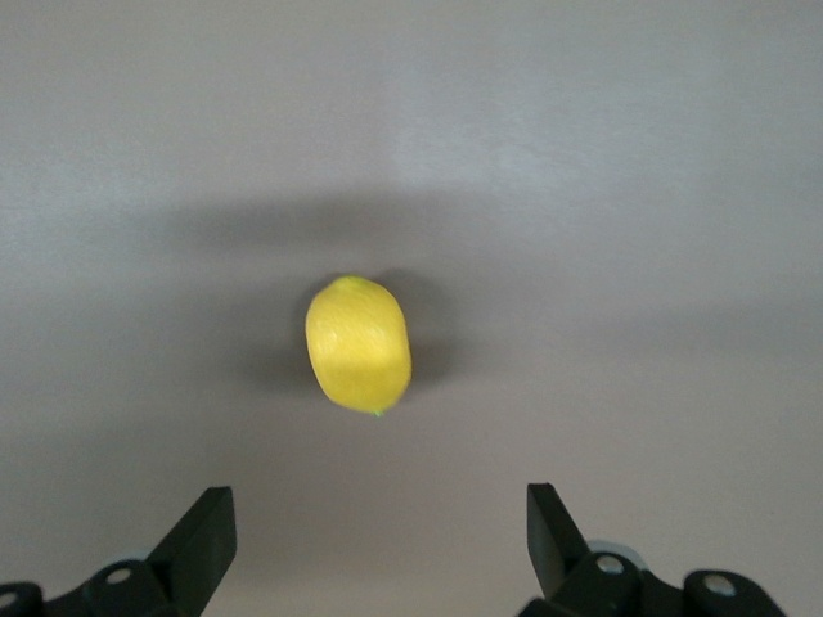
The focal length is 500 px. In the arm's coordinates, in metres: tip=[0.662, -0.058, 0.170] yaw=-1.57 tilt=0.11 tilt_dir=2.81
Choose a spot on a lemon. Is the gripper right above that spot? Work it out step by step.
Lemon: pixel (359, 343)
Where the gripper would land: (401, 365)
Error right in the image ≈ -0.023 m
Error up in the image ≈ 0.015 m
Image right, in the arm's axes = (cos(yaw), sin(yaw)) = (cos(-1.57), sin(-1.57)) = (0.001, -1.000)
Image up, in the arm's axes = (-sin(yaw), cos(yaw)) = (1.000, 0.001)
Move = error right × image right + error up × image up = -0.023 × (0.001, -1.000) + 0.015 × (1.000, 0.001) = (0.015, 0.023) m
Target = tip + move = (0.662, -0.058) + (0.015, 0.023) = (0.677, -0.035) m
Length of the move = √(0.015² + 0.023²) = 0.027 m
Lined up (within 0.02 m)? 0.027 ≥ 0.02, so no
